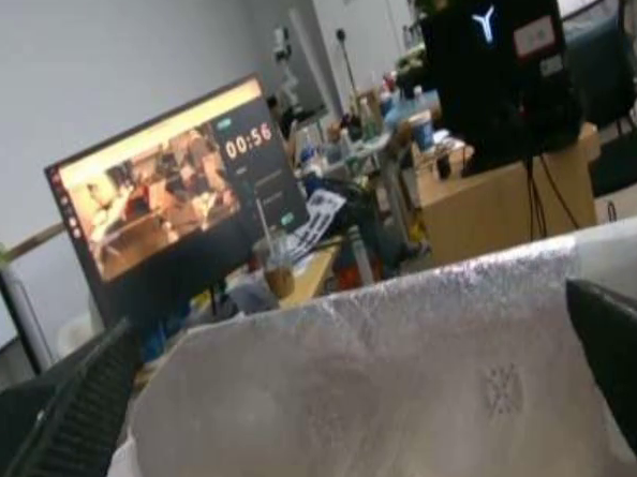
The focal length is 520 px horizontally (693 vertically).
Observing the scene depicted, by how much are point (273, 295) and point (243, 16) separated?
4741 mm

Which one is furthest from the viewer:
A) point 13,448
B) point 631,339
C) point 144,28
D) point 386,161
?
point 144,28

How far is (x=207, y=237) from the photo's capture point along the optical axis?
52.86 inches

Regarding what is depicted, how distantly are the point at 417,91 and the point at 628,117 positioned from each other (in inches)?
39.58

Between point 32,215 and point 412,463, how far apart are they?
2901mm

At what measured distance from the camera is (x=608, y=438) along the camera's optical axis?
0.270m

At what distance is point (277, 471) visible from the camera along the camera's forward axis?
33.1cm

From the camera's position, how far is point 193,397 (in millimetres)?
326

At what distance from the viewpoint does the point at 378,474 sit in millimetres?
315

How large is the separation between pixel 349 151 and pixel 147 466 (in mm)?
2159

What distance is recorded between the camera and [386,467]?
312mm

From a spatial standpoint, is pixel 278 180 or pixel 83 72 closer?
pixel 278 180

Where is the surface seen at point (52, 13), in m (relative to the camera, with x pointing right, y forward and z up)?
(-1.630, 3.179, 1.032)

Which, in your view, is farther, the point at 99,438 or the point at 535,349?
the point at 535,349

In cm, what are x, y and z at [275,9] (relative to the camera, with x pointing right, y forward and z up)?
(-45.1, 546.8, 177.5)

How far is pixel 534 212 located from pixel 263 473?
1.240 metres

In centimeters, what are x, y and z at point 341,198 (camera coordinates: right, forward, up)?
(7.4, 170.6, 9.5)

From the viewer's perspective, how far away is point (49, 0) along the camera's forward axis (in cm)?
318.8

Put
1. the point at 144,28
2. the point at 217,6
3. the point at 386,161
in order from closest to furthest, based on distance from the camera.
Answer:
1. the point at 386,161
2. the point at 144,28
3. the point at 217,6

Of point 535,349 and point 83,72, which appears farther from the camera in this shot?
point 83,72

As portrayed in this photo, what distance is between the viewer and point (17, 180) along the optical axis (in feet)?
8.875

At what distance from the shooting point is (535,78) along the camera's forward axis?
4.444 feet

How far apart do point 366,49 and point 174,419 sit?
16.233 ft
